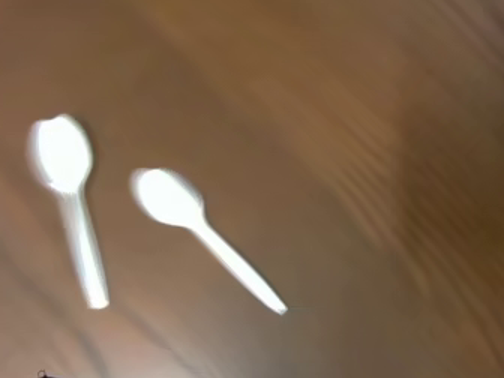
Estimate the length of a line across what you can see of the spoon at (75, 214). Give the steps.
Actual size: about 17.6 cm
Endpoints: (51, 118), (99, 308)
Size in the image = sqrt((99 - 51)^2 + (308 - 118)^2) = 196 px
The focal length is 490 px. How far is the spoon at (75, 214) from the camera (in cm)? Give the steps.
Distance = focal length * actual size / size in the image = 490 * 17.6 / 196 = 44.0 cm
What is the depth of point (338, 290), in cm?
40.8
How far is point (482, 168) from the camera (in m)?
0.426
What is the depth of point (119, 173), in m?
0.428
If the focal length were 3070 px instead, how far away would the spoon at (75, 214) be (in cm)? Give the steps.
Distance = focal length * actual size / size in the image = 3070 * 17.6 / 196 = 275.7 cm
